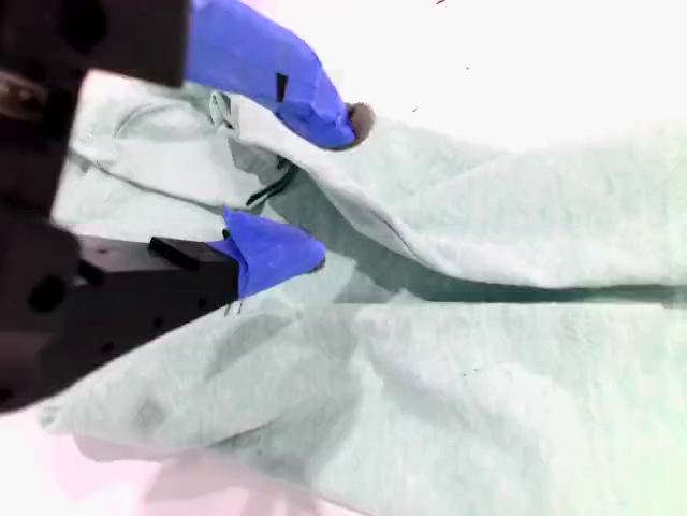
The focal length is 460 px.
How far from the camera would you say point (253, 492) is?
15.8 cm

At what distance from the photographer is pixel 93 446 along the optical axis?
190 mm

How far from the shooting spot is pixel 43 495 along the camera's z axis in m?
0.189

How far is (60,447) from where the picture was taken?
196 millimetres

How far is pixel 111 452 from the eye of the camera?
18.6 centimetres

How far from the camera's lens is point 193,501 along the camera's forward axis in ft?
0.542

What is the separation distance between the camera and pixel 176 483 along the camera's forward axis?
0.171 m

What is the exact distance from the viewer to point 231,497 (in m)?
0.161
